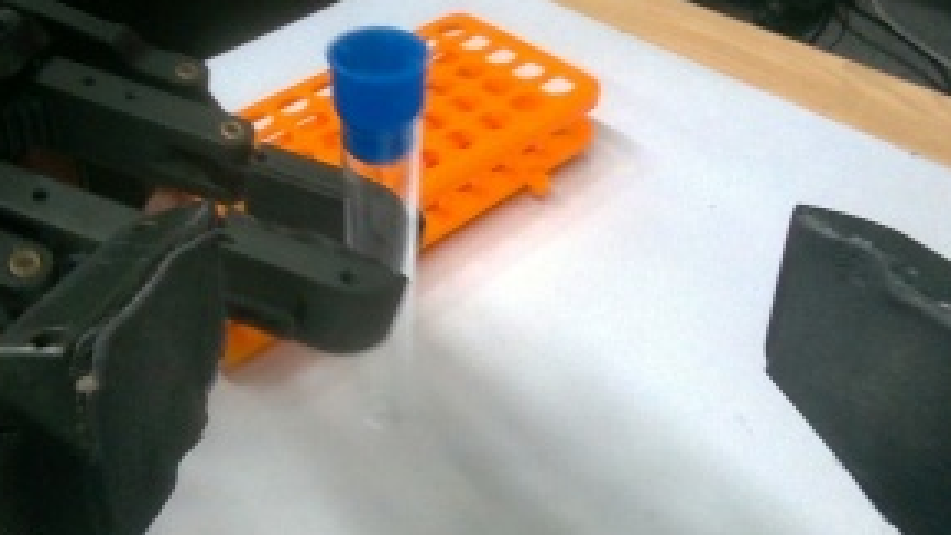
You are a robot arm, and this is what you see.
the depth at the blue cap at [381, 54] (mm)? I'd say 120 millimeters.
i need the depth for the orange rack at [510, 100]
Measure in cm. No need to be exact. Approximately 38 centimeters.
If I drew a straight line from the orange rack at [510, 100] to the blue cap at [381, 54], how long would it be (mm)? They're about 264 millimeters apart.
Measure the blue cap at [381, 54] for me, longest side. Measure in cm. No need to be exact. 2 centimeters end to end.
